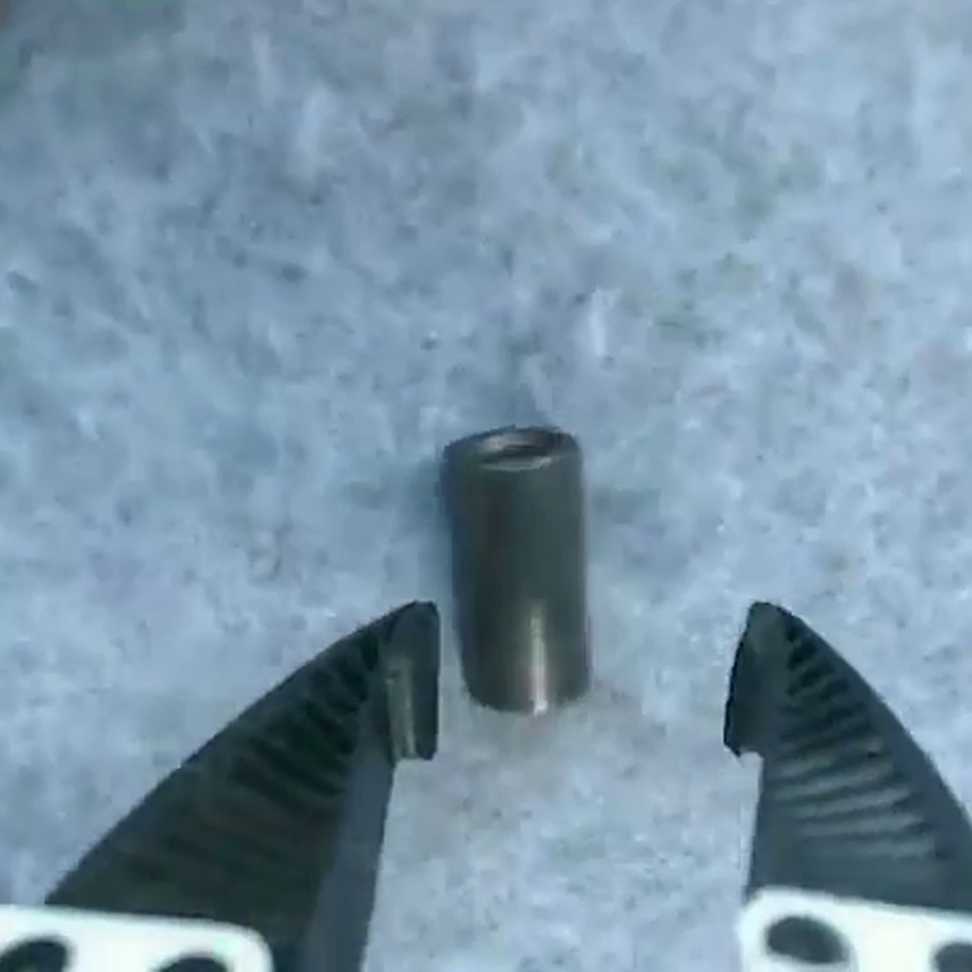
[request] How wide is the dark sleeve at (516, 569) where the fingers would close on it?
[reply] 1.8 centimetres.
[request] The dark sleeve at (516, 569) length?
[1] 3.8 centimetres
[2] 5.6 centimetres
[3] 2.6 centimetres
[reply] 1
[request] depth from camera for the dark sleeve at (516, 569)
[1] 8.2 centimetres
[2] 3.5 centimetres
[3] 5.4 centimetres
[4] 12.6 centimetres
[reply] 4
